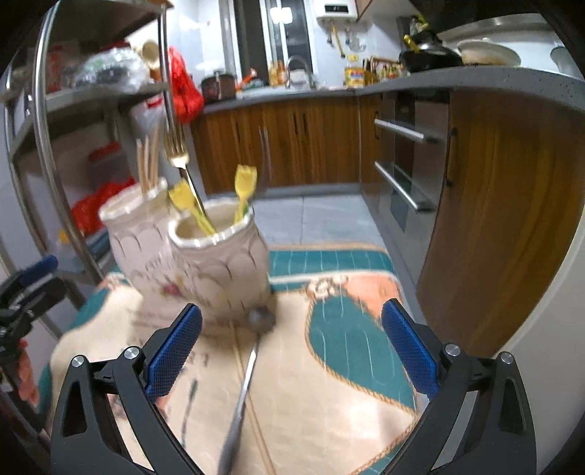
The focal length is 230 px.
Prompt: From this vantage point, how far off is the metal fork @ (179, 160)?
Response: ~0.206 m.

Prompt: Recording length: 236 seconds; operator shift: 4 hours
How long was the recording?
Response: The recording was 236 seconds long.

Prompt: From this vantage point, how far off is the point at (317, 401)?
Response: ~0.140 m.

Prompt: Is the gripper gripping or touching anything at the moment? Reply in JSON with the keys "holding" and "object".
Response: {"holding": false, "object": null}

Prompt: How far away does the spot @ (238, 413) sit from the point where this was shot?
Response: ~0.134 m.

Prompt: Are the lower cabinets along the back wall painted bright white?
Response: No, they're brown wood.

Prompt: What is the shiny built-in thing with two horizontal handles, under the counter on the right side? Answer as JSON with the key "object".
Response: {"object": "oven"}

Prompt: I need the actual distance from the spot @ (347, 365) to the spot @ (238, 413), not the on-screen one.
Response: ~0.098 m.

